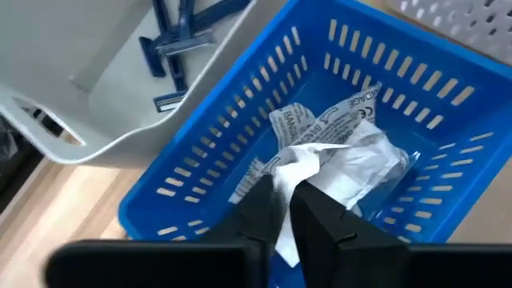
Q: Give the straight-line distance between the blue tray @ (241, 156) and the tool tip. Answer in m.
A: 0.067 metres
